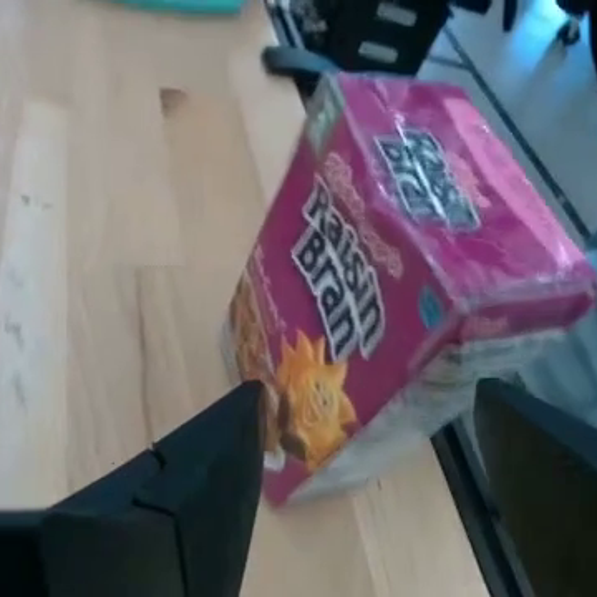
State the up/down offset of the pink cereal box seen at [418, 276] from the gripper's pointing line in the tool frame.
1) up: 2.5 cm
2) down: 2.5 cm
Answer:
1
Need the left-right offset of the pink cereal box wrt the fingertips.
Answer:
Right: 0.9 cm.
